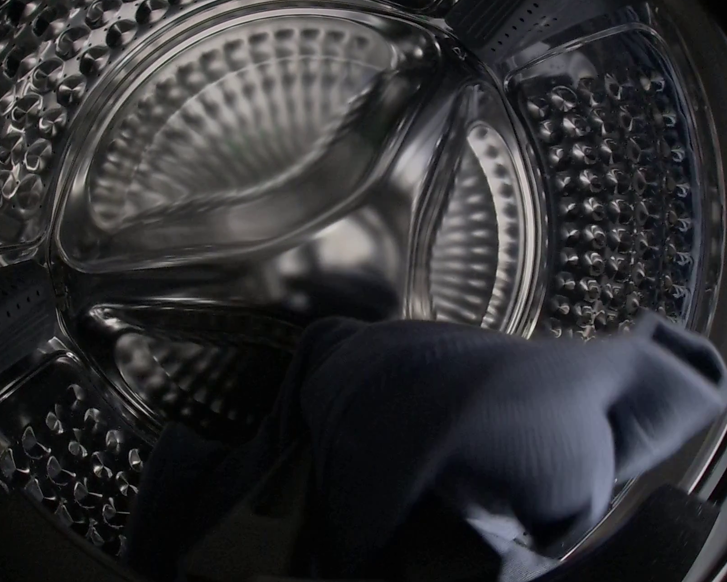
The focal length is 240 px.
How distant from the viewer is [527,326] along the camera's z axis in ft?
0.86

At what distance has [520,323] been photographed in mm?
265

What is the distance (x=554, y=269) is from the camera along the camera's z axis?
0.774ft

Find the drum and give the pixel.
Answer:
(248,138)

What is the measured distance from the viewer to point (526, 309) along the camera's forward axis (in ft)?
0.85
